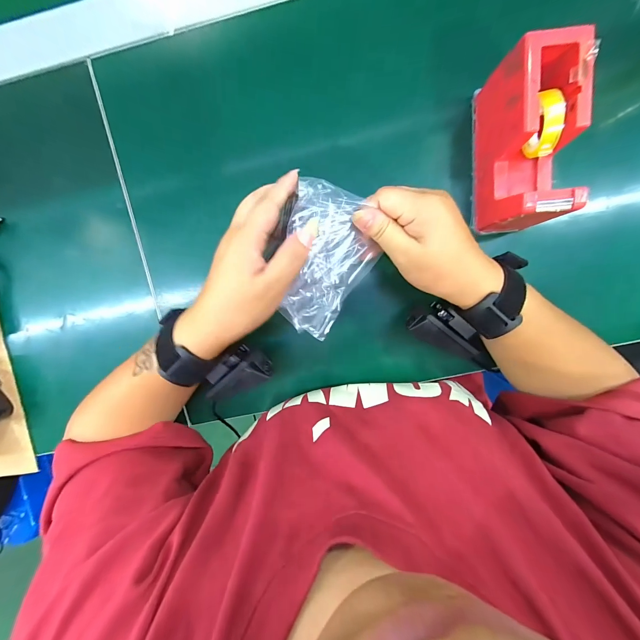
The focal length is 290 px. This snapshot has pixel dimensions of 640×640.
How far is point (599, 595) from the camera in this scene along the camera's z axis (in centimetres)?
12.9

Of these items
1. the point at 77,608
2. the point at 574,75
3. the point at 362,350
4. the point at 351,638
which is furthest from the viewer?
the point at 362,350

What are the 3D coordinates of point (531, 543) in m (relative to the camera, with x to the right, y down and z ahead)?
(0.109, 0.116, 0.151)

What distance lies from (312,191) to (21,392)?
1.335 feet

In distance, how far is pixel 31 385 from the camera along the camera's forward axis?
344mm

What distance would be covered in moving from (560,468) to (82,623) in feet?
0.95

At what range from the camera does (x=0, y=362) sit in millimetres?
339

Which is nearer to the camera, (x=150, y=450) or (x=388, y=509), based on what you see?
(x=388, y=509)

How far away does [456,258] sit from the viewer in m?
0.21

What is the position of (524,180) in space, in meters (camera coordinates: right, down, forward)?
(0.181, -0.123, 0.259)

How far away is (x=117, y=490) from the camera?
0.684ft

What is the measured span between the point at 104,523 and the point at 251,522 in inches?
3.95

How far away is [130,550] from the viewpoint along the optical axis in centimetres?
17.4

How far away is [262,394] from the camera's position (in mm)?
326

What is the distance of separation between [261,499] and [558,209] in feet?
0.99

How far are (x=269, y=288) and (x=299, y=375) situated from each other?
0.16m

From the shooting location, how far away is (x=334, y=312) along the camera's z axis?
0.813ft

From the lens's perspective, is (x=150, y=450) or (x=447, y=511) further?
(x=150, y=450)

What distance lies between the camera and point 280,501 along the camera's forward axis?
0.19 meters

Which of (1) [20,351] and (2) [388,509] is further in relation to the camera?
(1) [20,351]

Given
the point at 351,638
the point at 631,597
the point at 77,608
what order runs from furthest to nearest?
the point at 77,608, the point at 631,597, the point at 351,638

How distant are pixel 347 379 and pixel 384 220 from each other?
0.618 ft

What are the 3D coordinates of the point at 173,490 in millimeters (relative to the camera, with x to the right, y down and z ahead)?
(-112, 131, 224)
